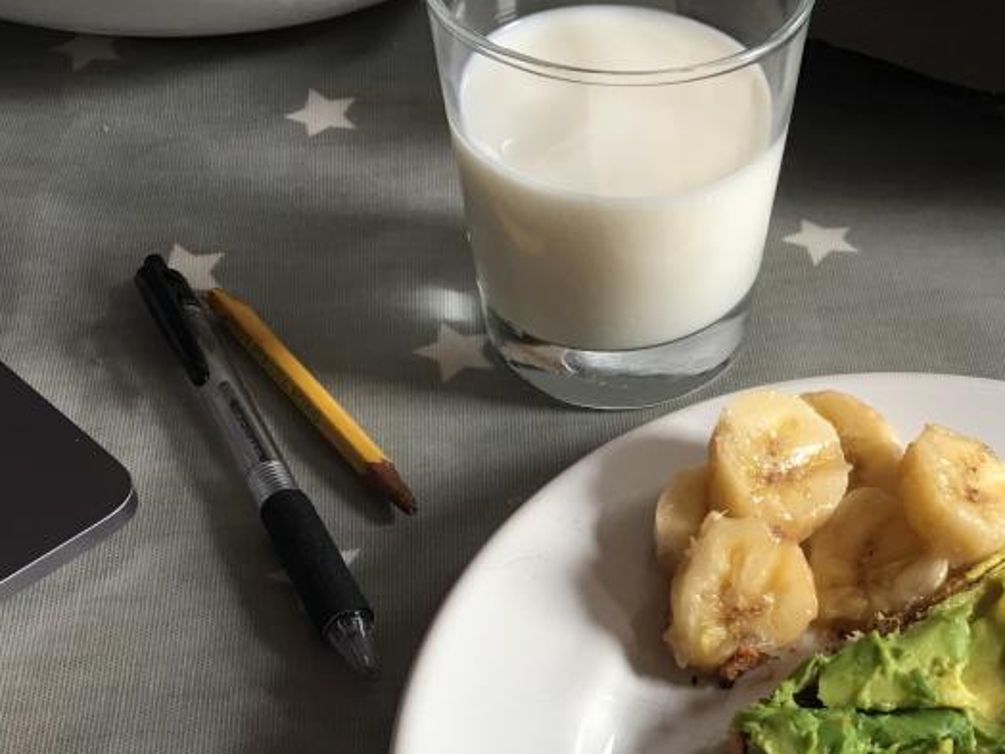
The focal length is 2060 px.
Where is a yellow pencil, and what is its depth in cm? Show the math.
Pixel: (313, 400)
Endpoints: (213, 290), (411, 509)
Span in the image = sqrt((411 - 213)^2 + (509 - 290)^2) = 295 px
True span: about 7.1 cm
Depth = focal length * true span / span in the image = 2060 * 7.1 / 295 = 49.6 cm
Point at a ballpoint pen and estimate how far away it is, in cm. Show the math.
Pixel: (263, 469)
Endpoints: (148, 258), (374, 672)
Span in the image = sqrt((374 - 148)^2 + (672 - 258)^2) = 472 px
True span: about 11.0 cm
Depth = focal length * true span / span in the image = 2060 * 11.0 / 472 = 48.0 cm
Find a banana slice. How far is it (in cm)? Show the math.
Pixel: (737, 595)
Endpoints: (687, 668), (779, 538)
Span in the image = sqrt((779 - 687)^2 + (668 - 538)^2) = 159 px
True span: about 3.4 cm
Depth = focal length * true span / span in the image = 2060 * 3.4 / 159 = 44.1 cm
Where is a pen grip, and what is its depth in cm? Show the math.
Pixel: (311, 559)
Endpoints: (273, 494), (342, 612)
Span in the image = sqrt((342 - 273)^2 + (612 - 494)^2) = 137 px
True span: about 3.1 cm
Depth = focal length * true span / span in the image = 2060 * 3.1 / 137 = 46.6 cm
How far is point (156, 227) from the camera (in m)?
0.55
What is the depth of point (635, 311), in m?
0.49
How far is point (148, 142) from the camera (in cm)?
57.0
